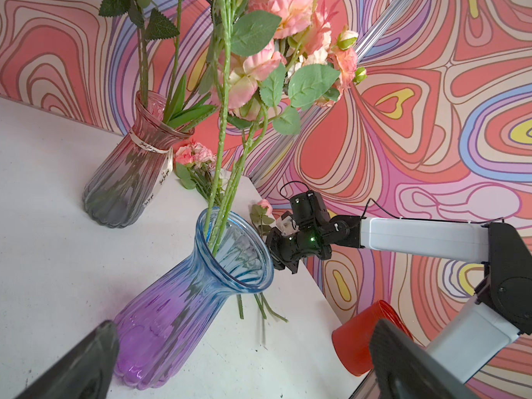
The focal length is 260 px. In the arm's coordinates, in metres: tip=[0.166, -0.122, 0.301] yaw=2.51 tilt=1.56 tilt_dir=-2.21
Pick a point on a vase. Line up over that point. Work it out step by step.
Vase: pixel (163, 322)
Spot straight below the gripper: below the image
Gap right in the image ≈ 0.038 m
Gap up in the image ≈ 0.131 m
Image right, in the arm's axes = (cos(yaw), sin(yaw)) = (cos(2.51), sin(2.51)) = (-0.807, 0.590)
Image up, in the arm's axes = (-sin(yaw), cos(yaw)) = (-0.590, -0.807)
Move = gap right · image right + gap up · image up = 0.038 · (-0.807, 0.590) + 0.131 · (-0.590, -0.807) = (-0.108, -0.083) m
Goal = tip + move = (0.166, -0.122) + (-0.108, -0.083) = (0.058, -0.205) m
Length of the move = √((-0.108)² + (-0.083)²) = 0.136 m
Lined up already (within 0.02 m)? 0.136 ≥ 0.02, so no
